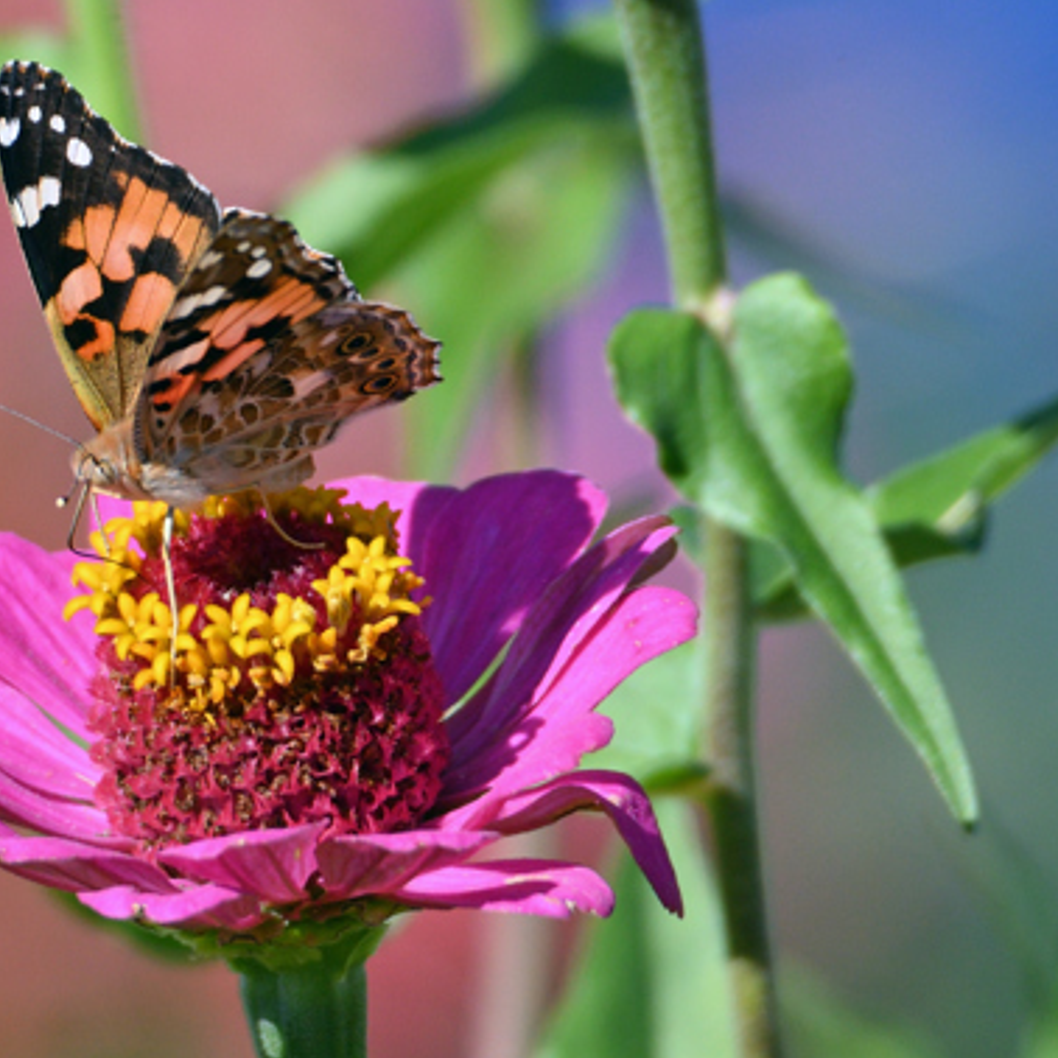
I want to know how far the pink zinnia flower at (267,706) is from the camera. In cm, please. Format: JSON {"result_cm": 26.8}
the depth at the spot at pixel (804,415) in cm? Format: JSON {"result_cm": 26.8}
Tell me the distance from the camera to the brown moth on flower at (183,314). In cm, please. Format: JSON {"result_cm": 28.1}
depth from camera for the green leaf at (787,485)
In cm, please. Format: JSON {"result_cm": 26.6}
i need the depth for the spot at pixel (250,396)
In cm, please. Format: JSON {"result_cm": 28.1}
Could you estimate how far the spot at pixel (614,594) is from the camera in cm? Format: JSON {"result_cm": 26.8}
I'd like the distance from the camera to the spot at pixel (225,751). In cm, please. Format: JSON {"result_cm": 26.9}
